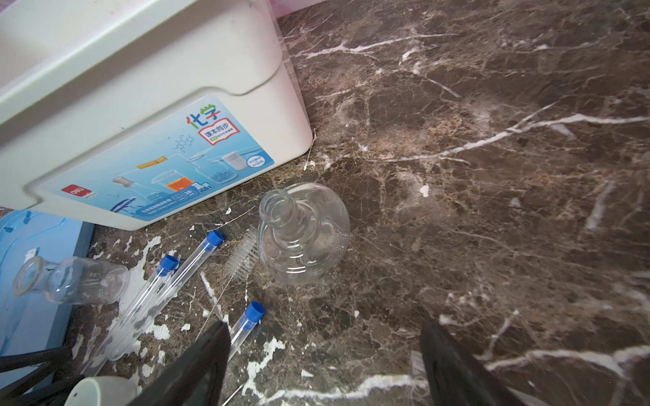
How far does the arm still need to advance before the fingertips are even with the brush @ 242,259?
around 127 millimetres
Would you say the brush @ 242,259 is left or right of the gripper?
left
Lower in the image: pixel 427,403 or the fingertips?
pixel 427,403
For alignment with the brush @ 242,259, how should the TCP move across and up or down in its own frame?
81 millimetres left / 69 millimetres down
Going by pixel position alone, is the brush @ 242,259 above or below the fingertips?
above
